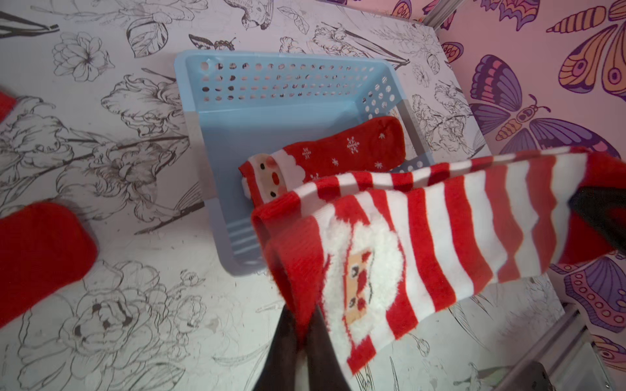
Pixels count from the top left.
Along the viewing direction, how far away is the Santa-faced snowflake sock @ (341, 149)?
13.0 inches.
Work out how far pixel (550, 293) is from the camera's viewpoint.
18.1 inches.
I want to know how far the basket @ (281, 111) is from the Santa-faced snowflake sock @ (341, 149).
4.2 inches.
If I drew a straight line from pixel (49, 312) to pixel (411, 113), how long would it be?
17.5 inches.
Give me the range from the camera to the basket @ (281, 111).
13.0 inches.
